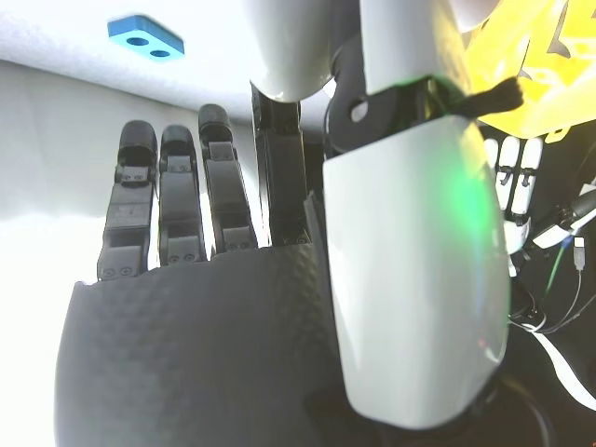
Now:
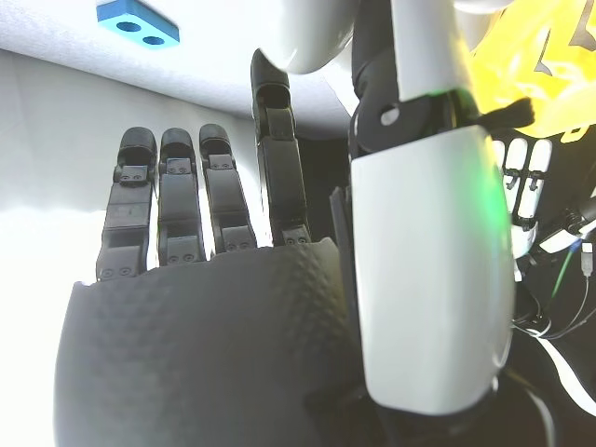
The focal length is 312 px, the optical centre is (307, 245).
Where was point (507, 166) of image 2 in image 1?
[501, 163]
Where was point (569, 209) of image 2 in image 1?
[560, 205]
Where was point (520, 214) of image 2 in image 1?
[513, 210]
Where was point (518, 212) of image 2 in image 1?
[511, 208]
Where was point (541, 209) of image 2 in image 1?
[533, 205]
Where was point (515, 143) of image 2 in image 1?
[507, 142]
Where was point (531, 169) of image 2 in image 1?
[523, 166]
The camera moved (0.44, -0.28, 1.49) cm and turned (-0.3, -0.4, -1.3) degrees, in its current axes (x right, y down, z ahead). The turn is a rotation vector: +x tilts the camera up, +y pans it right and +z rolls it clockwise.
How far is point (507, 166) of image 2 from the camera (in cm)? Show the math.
In image 1: (501, 163)
Lens distortion: small
Corrected for the turn = (501, 163) rotated by (0.3, 0.4, 1.3) degrees = (506, 165)
Disparity in x = 506 - 507 = -1 px, too small to triangulate
Estimated depth ~ 49.2 cm
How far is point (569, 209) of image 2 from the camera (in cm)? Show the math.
In image 1: (560, 205)
Lens distortion: too large to triangulate
Estimated depth ~ 48.3 cm
